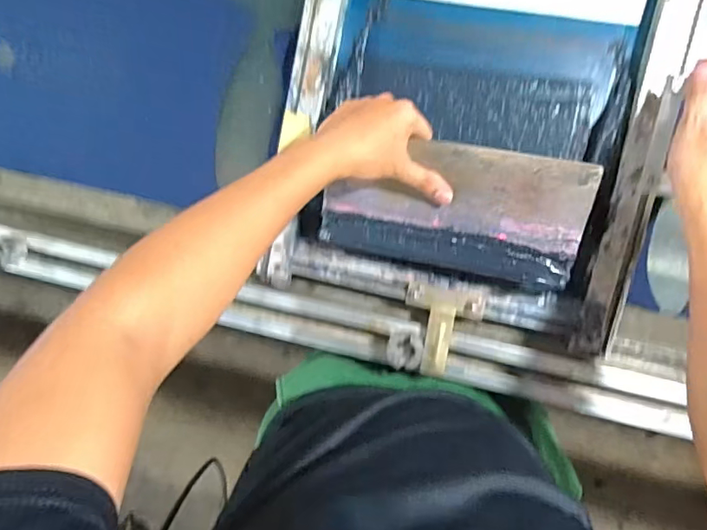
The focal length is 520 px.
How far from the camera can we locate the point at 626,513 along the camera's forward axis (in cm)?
138.4

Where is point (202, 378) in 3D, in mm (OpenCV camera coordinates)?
(-488, 368, 1679)

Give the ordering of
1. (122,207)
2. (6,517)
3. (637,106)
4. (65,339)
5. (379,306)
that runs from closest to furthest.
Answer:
1. (6,517)
2. (65,339)
3. (637,106)
4. (379,306)
5. (122,207)

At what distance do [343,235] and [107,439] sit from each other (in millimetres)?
344

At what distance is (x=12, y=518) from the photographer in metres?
0.202

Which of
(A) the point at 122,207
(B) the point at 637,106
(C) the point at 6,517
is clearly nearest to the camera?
(C) the point at 6,517

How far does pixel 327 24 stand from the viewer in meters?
0.568

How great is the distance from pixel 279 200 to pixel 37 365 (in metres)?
0.202

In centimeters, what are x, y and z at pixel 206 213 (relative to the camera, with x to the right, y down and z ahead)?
(-10.8, -3.8, 38.4)

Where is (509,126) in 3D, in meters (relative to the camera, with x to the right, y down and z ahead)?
(0.170, -0.152, 0.568)

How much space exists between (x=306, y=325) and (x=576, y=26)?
45.2 cm

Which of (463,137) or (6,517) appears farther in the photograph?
(463,137)

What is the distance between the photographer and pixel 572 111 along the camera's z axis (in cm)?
55.7

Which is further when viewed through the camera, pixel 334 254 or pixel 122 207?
pixel 122 207

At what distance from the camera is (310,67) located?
577 mm

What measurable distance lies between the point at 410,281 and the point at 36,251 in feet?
1.592

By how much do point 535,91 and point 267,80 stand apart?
0.303m

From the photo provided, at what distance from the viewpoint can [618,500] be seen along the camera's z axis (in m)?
1.400

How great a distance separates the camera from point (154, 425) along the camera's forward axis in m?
1.603

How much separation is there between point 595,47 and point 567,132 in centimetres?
9.4

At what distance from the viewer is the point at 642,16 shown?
21.26 inches

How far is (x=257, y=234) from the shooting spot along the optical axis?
1.295 feet

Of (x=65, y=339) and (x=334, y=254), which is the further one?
(x=334, y=254)
